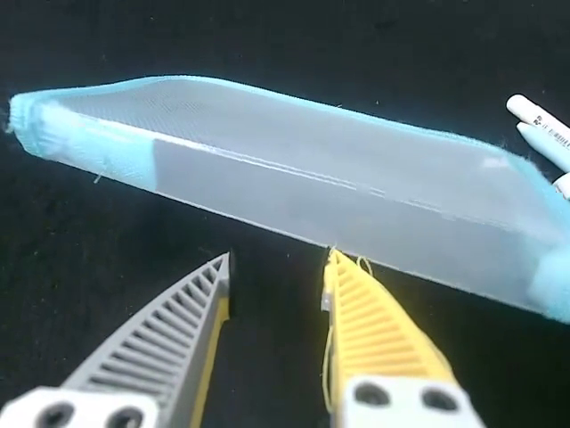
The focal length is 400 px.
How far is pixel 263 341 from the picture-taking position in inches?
7.81

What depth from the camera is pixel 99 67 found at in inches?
12.32

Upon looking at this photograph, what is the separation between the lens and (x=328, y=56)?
0.31m

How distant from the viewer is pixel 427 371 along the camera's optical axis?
81 millimetres

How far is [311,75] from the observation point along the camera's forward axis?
0.30m

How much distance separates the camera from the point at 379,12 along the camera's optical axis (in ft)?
1.11

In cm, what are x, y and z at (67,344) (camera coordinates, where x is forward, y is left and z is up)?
(20.1, 10.3, -6.7)

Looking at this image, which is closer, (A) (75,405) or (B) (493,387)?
(A) (75,405)

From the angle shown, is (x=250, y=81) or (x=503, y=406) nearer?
(x=503, y=406)

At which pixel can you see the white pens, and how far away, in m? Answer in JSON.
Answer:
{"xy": [539, 125], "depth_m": 0.256}

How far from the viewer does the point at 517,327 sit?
0.20 meters

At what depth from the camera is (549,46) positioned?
12.27 inches

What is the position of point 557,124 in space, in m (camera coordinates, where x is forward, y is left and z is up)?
(0.250, -0.174, 0.052)

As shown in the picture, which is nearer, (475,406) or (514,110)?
(475,406)

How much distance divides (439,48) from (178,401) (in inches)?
12.59

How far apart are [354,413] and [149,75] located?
294 mm

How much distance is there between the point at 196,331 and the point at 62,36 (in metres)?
0.34

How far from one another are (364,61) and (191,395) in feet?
0.92
